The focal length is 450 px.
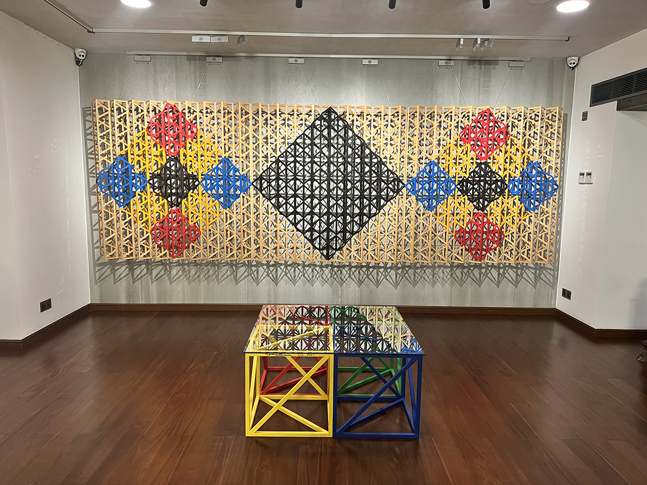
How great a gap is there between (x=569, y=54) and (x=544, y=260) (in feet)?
7.47

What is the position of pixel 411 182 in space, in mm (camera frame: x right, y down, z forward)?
(1001, -683, 5117)

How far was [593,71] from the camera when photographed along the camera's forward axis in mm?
4746

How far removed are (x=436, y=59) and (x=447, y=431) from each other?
4011 mm

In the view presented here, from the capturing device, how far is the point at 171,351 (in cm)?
407

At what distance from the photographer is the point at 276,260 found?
203 inches

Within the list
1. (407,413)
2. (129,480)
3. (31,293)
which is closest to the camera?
(129,480)

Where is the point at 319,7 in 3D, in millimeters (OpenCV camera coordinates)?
(-33, -1905, 3656)

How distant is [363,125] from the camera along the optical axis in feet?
16.5

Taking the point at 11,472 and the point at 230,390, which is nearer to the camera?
the point at 11,472

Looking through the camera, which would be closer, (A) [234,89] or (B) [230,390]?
(B) [230,390]

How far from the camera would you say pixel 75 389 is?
328 centimetres

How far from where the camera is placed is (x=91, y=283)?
209 inches

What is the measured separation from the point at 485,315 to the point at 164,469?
405 centimetres

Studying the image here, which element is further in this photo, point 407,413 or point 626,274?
point 626,274

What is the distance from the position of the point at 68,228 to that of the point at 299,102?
9.47 feet

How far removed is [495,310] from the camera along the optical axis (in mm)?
5402

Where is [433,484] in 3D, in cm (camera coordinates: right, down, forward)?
(55, 122, 227)

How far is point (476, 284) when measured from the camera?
5.40 metres

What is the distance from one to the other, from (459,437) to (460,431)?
0.07m

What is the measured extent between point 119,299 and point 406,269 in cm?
343

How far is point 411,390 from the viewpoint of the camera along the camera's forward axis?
282 centimetres

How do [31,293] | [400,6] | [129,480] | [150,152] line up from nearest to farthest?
[129,480] → [400,6] → [31,293] → [150,152]
